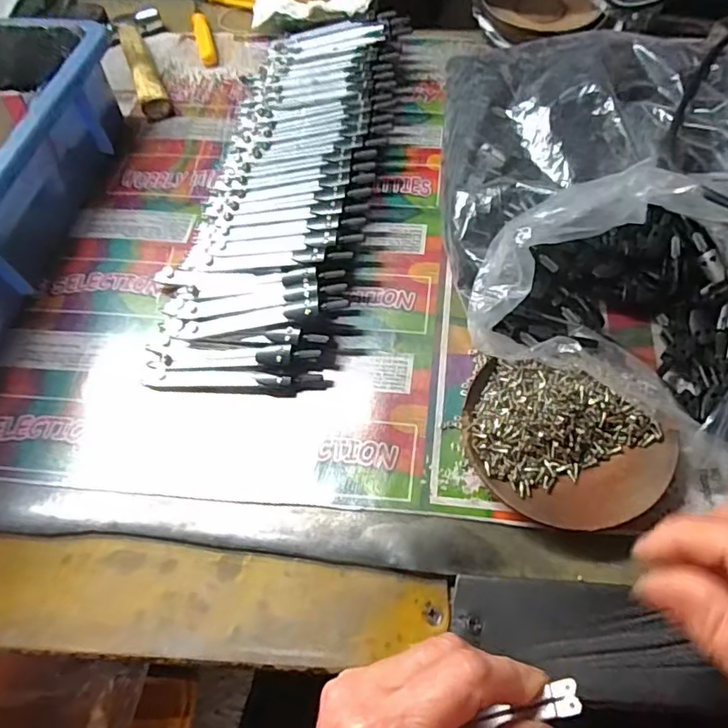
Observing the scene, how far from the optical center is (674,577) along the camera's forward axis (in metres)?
0.191

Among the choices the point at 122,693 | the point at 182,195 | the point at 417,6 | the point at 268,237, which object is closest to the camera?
the point at 268,237

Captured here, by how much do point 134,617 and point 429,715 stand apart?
6.93 inches

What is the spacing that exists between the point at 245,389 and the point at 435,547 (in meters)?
0.152

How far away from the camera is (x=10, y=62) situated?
480 millimetres

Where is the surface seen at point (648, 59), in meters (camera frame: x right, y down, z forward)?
(0.208, -0.222, 0.387)

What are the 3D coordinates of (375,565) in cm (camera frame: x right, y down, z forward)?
(0.7, 10.5, 29.2)

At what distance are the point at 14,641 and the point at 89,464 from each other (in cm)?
9.6

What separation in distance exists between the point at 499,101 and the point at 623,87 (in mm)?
91

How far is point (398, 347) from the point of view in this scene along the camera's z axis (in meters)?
0.361

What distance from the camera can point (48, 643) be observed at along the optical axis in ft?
0.965

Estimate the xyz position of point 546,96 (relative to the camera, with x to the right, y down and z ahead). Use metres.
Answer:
(0.130, -0.190, 0.382)

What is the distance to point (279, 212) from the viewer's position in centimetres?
40.1

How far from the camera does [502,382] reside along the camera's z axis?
32.3 cm

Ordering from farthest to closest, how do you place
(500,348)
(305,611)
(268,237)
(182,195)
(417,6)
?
(417,6)
(182,195)
(268,237)
(500,348)
(305,611)

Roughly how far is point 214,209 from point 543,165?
0.239 metres

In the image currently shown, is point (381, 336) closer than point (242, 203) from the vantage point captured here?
Yes

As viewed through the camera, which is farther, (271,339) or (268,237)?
(268,237)

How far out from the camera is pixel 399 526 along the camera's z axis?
0.300 metres

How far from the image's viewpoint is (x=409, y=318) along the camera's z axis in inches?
14.65

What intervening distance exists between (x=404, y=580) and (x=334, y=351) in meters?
0.150

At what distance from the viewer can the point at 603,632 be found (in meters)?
0.259

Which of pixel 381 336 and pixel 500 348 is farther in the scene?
pixel 381 336
